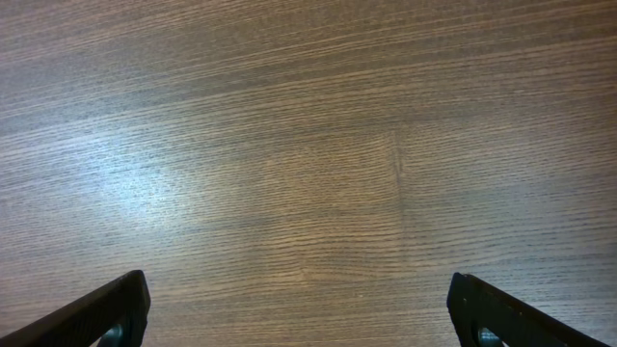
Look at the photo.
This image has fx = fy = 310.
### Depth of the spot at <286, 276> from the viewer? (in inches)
Looks like 9.0 in.

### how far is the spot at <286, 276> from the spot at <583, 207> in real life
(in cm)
Close to 20.8 cm.

